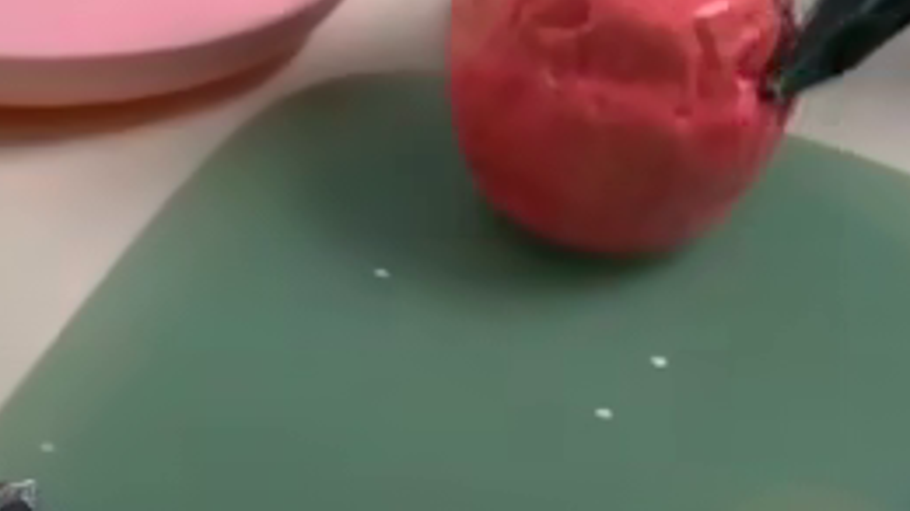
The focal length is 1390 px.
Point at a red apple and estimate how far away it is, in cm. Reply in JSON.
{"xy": [617, 36], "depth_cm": 26.4}
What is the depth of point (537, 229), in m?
0.295
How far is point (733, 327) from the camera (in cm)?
29.3
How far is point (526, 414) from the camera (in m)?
0.266
